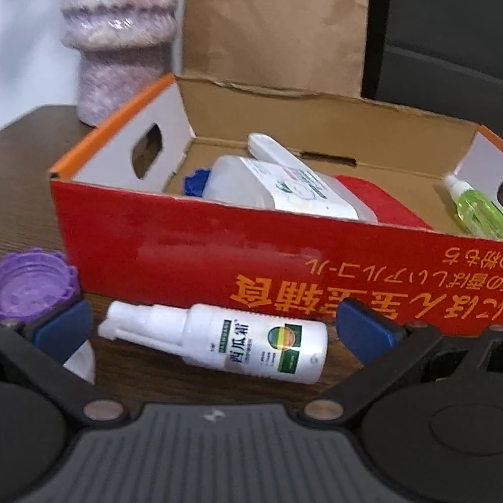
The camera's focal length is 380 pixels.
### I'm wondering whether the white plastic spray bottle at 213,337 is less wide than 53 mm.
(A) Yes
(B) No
A

